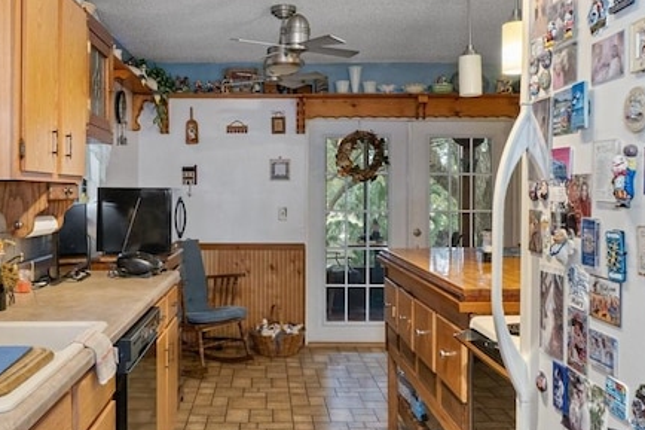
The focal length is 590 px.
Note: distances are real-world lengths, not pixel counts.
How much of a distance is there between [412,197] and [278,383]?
210 centimetres

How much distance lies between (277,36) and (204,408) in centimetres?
262

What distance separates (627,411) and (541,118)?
0.57m

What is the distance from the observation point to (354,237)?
535 centimetres

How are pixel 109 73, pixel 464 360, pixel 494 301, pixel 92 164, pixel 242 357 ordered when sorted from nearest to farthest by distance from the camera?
pixel 494 301
pixel 464 360
pixel 109 73
pixel 92 164
pixel 242 357

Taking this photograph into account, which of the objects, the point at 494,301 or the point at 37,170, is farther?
the point at 37,170

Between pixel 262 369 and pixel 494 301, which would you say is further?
pixel 262 369

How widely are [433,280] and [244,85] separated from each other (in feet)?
10.9

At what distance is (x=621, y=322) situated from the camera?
98cm

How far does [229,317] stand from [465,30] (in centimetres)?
268

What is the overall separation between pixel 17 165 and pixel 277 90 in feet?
11.2

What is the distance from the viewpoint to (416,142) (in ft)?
17.6

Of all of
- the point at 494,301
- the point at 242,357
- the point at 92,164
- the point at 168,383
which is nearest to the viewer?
the point at 494,301

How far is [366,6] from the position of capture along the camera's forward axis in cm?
377

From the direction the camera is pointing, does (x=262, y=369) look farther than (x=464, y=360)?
Yes

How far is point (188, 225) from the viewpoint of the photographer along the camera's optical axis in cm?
519

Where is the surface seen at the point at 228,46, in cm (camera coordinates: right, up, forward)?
(-75, 133, 467)

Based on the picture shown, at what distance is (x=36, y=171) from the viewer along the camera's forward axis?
2.11 meters

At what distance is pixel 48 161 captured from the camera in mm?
2208

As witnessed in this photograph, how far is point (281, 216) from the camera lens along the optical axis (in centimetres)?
526

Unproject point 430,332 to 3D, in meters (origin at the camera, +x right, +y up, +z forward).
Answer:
(0.42, -0.46, 2.40)

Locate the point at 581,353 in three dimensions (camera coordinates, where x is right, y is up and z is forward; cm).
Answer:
(45, -24, 110)

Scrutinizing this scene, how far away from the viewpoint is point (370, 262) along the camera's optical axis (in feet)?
17.6
